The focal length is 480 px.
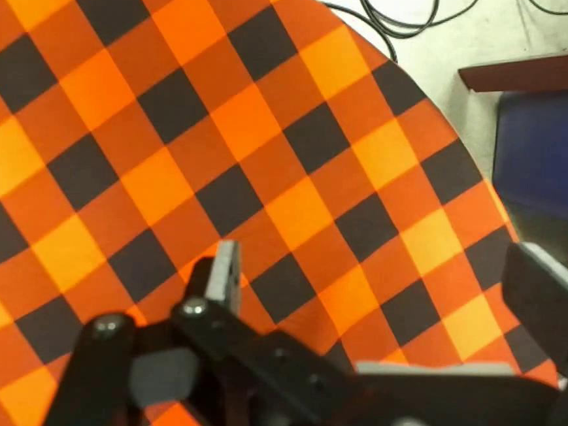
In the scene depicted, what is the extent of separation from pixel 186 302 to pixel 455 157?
30.9cm

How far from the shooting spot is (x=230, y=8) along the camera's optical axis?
0.345 m

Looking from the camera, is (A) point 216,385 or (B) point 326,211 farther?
(B) point 326,211

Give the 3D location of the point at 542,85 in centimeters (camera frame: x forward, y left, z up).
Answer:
(86.0, -46.3, 22.9)

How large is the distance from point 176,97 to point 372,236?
0.182 m

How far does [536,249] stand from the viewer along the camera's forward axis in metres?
0.150

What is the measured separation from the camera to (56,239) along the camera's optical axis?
0.348 metres

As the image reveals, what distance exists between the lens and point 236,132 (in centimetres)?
35.4

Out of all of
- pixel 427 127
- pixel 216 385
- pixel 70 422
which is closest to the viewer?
pixel 70 422

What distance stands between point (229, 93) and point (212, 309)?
26.1cm

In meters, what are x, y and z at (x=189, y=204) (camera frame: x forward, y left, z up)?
(0.356, 0.070, 0.007)

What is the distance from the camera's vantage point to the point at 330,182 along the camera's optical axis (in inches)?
14.40

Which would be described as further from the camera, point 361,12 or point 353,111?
point 361,12

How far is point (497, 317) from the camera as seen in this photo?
1.284 ft

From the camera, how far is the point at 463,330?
0.390m

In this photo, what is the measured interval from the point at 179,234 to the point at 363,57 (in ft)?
0.629

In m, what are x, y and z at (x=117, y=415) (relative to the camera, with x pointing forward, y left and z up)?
(0.083, 0.029, -0.035)

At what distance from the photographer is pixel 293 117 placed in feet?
1.173

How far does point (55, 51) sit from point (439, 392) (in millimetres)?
342

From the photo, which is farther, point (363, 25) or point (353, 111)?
point (363, 25)

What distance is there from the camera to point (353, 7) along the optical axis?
41.19 inches

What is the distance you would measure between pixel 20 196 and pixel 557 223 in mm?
1201

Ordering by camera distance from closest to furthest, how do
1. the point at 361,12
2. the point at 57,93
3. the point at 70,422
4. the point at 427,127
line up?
the point at 70,422 < the point at 57,93 < the point at 427,127 < the point at 361,12
